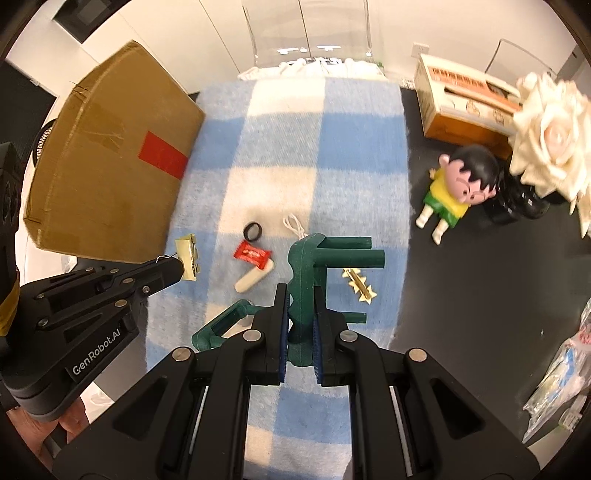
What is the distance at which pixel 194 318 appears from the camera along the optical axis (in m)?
0.304

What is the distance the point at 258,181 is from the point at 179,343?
28.8 cm

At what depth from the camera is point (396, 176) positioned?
0.931ft

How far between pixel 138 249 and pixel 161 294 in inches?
3.55

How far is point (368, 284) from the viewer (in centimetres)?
26.9

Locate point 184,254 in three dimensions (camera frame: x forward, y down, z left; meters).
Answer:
(0.151, 0.015, 0.081)

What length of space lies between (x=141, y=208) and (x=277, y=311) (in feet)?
0.939

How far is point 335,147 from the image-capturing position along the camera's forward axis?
307mm

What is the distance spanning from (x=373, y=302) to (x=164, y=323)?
326mm

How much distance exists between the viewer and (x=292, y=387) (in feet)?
0.861

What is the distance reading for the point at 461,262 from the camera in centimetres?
25.0

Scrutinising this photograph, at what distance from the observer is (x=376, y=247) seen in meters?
0.274

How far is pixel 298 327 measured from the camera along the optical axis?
9.7cm

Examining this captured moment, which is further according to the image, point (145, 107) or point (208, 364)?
point (145, 107)

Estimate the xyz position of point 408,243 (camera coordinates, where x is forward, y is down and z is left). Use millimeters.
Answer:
(268, 13, -144)

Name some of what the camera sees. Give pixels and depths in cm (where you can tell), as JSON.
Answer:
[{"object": "cream stick", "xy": [253, 278], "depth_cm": 29.0}, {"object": "gold star hair clip", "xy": [359, 286], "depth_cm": 26.8}, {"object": "dark green plastic toy chair", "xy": [314, 266]}, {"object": "cardboard box", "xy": [111, 155], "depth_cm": 19.8}, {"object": "orange carton", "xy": [462, 103], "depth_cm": 22.0}, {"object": "yellow shirt", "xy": [438, 188], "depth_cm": 24.9}]

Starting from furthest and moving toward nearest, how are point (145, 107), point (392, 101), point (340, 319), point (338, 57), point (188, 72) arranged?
point (188, 72) → point (338, 57) → point (392, 101) → point (145, 107) → point (340, 319)

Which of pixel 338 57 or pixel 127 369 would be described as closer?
pixel 127 369
